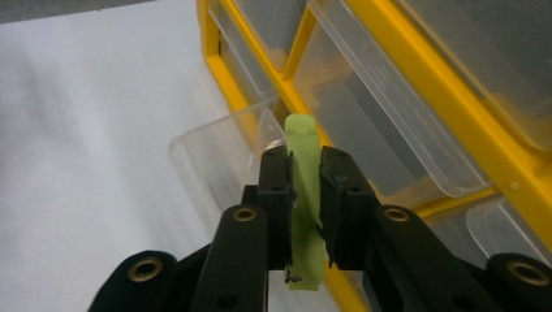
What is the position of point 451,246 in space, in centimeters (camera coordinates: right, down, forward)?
(8.7, 4.5, 13.9)

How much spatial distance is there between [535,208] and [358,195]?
7.0 cm

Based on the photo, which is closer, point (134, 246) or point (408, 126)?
point (408, 126)

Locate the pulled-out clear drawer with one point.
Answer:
(223, 161)

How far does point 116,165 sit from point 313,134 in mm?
250

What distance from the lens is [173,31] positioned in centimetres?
35.8

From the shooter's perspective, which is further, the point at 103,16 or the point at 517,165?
the point at 103,16

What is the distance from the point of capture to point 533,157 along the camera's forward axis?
0.096 meters

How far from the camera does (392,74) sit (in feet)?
0.405

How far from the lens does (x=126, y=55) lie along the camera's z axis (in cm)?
33.1

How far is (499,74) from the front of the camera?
0.097 meters

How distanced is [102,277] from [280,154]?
231mm

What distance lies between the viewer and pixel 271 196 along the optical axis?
74 mm

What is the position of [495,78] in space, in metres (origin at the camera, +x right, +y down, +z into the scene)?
(0.077, -0.027, 0.098)

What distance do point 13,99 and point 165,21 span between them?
187mm

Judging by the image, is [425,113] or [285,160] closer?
[285,160]

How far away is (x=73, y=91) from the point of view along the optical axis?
300 mm

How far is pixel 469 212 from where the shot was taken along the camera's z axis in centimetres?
12.2
